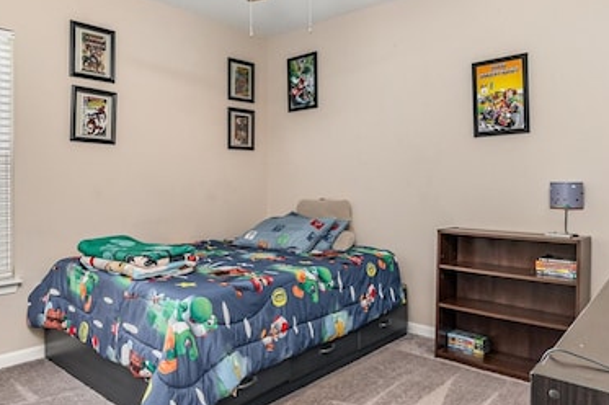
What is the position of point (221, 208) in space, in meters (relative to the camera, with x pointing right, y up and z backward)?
(-0.74, -0.04, -4.34)

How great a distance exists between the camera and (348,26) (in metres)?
4.07

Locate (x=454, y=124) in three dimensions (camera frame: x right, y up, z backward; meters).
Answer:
(1.06, 0.56, -3.60)

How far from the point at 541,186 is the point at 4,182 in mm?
3367

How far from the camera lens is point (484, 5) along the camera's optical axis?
3411 millimetres

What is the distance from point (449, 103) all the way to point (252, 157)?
186 cm

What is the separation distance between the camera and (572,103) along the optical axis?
3.14 meters

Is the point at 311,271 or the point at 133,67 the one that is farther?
the point at 133,67

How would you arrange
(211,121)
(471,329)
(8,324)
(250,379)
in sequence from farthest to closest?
(211,121) > (471,329) > (8,324) > (250,379)

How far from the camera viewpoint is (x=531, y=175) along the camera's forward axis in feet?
10.9

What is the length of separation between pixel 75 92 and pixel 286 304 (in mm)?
2015

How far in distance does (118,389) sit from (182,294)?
0.68 m

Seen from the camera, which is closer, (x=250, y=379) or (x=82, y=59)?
(x=250, y=379)

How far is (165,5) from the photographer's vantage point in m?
3.77

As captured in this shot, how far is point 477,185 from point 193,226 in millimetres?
2215

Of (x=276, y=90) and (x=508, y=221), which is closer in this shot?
(x=508, y=221)

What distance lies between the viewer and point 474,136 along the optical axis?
11.5 feet

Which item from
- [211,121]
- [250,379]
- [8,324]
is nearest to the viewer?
[250,379]

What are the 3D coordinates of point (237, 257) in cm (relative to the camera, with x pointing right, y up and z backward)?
(-47, -37, -343)

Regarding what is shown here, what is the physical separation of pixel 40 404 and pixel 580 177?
3304 millimetres

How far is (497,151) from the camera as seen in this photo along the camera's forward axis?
3.44 meters

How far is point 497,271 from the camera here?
3.23 meters

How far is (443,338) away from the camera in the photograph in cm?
345
